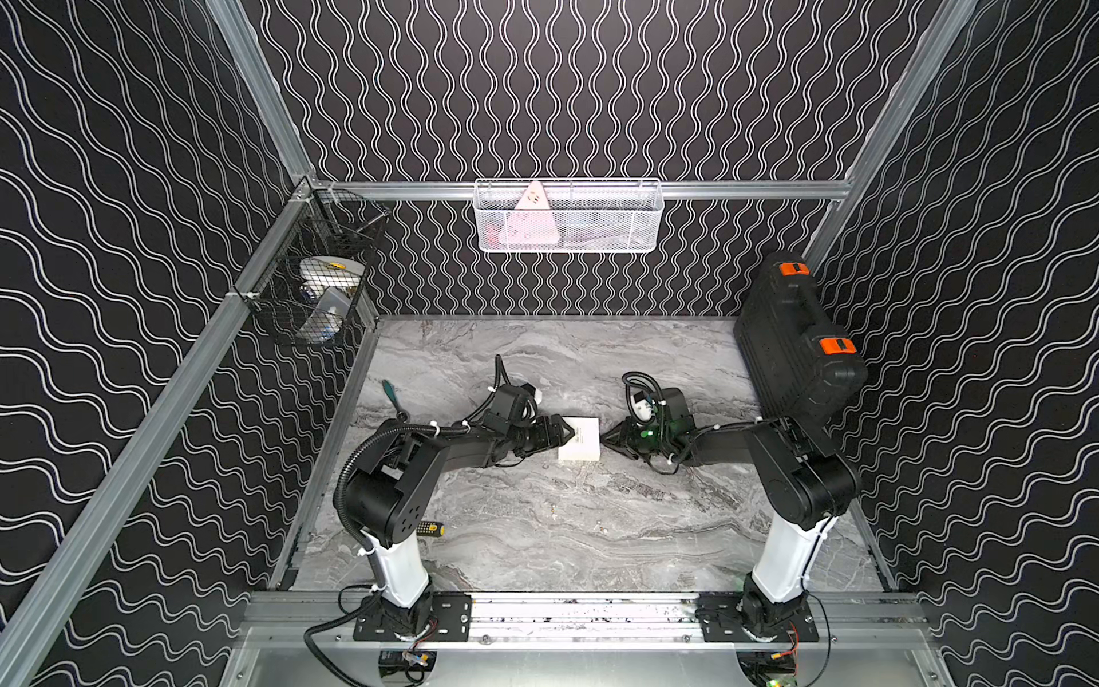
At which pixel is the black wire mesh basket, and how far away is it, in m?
(312, 286), 0.840 m
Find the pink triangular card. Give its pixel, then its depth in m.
(533, 221), 0.879 m
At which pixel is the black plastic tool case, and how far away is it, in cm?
(782, 328), 92.7 cm
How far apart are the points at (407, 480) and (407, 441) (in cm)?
6.8
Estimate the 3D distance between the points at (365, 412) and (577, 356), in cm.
55.0
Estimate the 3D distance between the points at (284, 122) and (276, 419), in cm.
58.2
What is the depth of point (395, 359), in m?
1.143
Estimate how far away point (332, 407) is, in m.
1.087
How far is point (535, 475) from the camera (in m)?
0.936
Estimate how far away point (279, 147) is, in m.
0.863
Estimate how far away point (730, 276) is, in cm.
115.7
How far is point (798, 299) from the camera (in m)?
0.925
